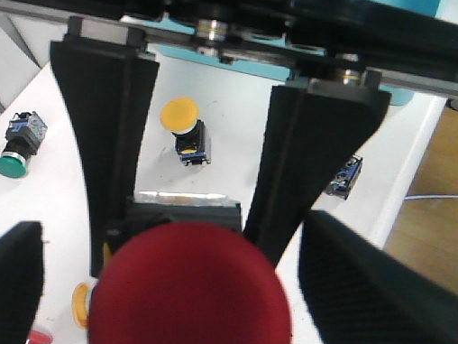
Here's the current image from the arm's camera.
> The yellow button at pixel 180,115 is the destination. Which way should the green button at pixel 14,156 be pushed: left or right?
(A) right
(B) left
A
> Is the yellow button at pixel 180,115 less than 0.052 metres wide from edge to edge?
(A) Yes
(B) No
A
